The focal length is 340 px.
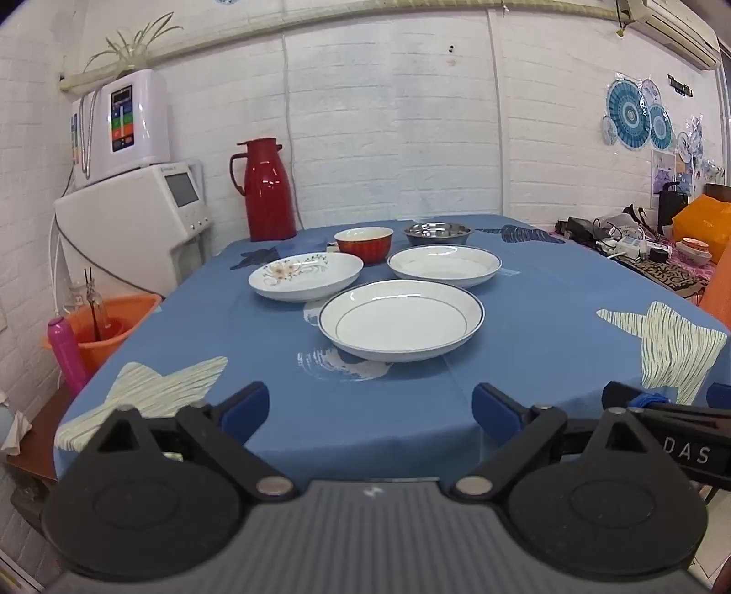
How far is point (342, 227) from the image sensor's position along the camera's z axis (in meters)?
1.018

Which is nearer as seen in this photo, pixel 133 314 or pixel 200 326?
pixel 200 326

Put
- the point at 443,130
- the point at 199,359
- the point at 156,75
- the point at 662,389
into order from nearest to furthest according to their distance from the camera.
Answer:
the point at 662,389 → the point at 199,359 → the point at 156,75 → the point at 443,130

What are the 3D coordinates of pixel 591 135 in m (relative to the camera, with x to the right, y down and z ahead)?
(0.840, -0.659, 1.020)

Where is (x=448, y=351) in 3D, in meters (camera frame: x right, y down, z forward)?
(0.066, 0.044, 0.312)

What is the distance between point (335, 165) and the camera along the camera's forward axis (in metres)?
0.981

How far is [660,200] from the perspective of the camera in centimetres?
114.8

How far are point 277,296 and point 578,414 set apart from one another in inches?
15.43

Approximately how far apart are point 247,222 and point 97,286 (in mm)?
527

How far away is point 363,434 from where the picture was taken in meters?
0.245

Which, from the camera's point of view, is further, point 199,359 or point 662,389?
point 199,359

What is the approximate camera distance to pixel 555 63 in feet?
2.938

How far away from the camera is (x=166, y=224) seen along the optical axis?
74.1cm

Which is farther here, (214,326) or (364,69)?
(364,69)

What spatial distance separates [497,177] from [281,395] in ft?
3.417

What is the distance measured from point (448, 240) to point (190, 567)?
2.029 ft

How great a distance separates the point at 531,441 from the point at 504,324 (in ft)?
1.082

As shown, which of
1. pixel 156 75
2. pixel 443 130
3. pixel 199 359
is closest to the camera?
pixel 199 359

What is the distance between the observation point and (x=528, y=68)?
0.902m

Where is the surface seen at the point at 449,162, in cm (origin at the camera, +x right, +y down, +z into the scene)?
(23.3, -45.3, 102.0)

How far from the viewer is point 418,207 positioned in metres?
1.067

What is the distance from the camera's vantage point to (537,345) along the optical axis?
0.335 m

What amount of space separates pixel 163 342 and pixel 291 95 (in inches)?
32.75
